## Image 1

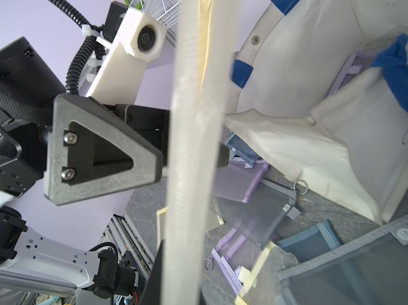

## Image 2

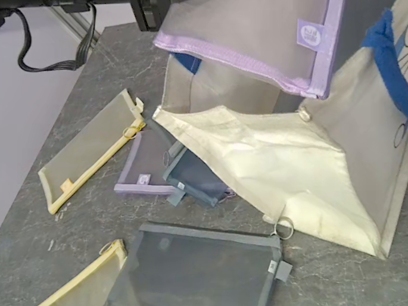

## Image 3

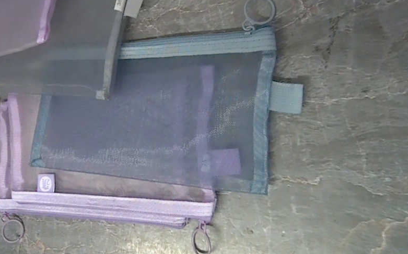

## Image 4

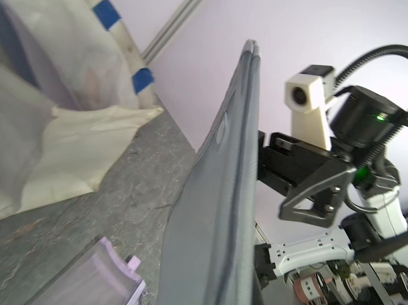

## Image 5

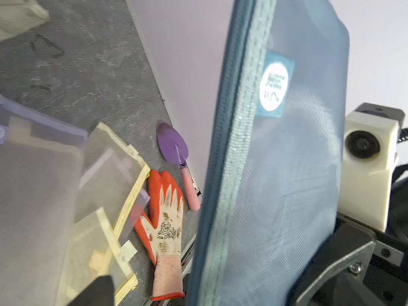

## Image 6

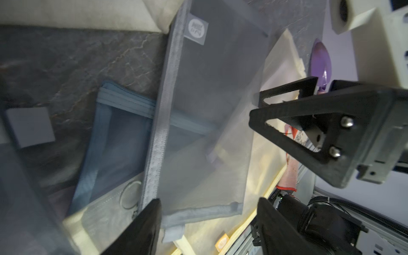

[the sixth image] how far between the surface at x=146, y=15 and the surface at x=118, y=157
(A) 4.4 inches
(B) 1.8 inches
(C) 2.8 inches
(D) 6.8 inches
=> (A) 4.4 inches
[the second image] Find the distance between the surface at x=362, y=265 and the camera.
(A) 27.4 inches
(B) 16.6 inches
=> (B) 16.6 inches
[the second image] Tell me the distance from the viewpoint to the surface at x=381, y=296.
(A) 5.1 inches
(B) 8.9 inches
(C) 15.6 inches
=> (C) 15.6 inches
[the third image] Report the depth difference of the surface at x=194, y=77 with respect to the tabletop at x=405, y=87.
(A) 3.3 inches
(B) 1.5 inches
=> (B) 1.5 inches
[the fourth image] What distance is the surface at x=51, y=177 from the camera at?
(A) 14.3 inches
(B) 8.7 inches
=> (A) 14.3 inches
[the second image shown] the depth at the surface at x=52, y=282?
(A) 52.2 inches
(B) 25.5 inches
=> (B) 25.5 inches
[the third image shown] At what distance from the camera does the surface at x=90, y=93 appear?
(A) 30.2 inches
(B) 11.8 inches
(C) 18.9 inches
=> (B) 11.8 inches
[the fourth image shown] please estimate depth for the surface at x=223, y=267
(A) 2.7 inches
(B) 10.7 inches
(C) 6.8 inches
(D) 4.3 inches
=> (A) 2.7 inches
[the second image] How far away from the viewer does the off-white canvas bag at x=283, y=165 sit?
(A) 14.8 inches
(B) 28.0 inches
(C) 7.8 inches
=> (A) 14.8 inches
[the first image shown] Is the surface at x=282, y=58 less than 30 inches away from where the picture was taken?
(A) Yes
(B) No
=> (A) Yes
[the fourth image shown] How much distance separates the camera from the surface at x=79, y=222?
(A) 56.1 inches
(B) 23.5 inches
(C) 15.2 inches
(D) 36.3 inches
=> (C) 15.2 inches
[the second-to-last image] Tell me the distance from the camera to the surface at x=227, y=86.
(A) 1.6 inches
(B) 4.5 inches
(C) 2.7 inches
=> (C) 2.7 inches
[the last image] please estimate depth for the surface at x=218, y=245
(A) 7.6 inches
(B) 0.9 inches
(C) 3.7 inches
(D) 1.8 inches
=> (A) 7.6 inches
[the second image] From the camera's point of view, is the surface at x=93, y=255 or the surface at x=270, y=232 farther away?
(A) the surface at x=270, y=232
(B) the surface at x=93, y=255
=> (B) the surface at x=93, y=255
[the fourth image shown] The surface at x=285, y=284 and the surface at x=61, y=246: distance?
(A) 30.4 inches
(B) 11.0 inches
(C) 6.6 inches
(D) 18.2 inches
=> (A) 30.4 inches
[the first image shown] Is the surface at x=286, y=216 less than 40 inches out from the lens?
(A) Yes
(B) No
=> (A) Yes
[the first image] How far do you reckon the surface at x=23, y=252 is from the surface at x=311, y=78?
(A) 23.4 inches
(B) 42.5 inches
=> (A) 23.4 inches
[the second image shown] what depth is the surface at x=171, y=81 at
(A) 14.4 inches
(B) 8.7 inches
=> (A) 14.4 inches
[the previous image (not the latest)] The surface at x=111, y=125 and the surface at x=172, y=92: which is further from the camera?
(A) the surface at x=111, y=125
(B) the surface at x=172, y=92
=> (B) the surface at x=172, y=92
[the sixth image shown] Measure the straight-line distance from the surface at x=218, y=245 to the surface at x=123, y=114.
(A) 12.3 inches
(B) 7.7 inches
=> (B) 7.7 inches
